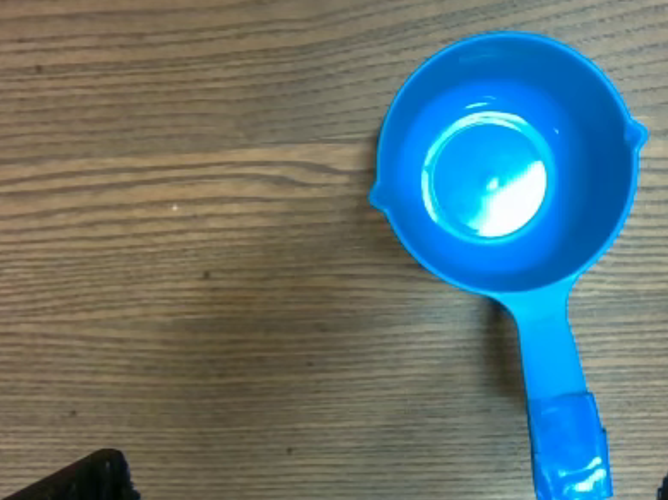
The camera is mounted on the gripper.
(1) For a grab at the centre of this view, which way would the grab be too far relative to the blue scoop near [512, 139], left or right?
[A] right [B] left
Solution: B
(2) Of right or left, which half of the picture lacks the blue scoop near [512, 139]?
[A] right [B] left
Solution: B
